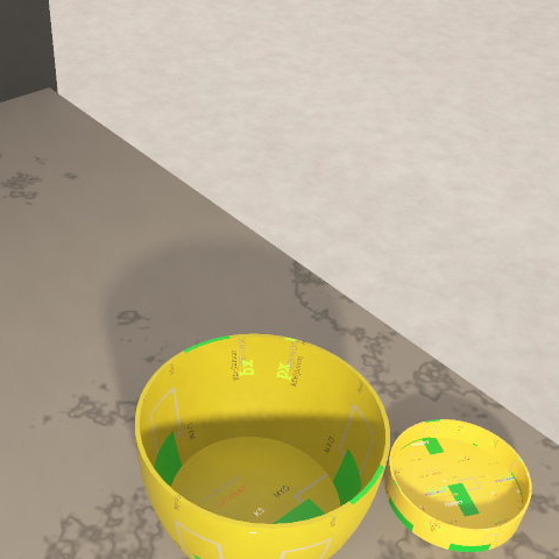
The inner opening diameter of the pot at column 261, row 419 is 161 millimetres.
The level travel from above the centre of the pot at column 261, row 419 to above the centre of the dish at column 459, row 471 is 149 millimetres.
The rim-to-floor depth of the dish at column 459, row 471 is 19 millimetres.
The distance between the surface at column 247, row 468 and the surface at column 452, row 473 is 154 millimetres.
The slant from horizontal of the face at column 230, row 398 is 75°.
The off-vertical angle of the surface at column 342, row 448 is 17°.
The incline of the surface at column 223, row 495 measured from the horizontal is 0°.
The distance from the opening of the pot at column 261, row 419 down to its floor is 90 millimetres.
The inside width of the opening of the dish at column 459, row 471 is 97 millimetres.
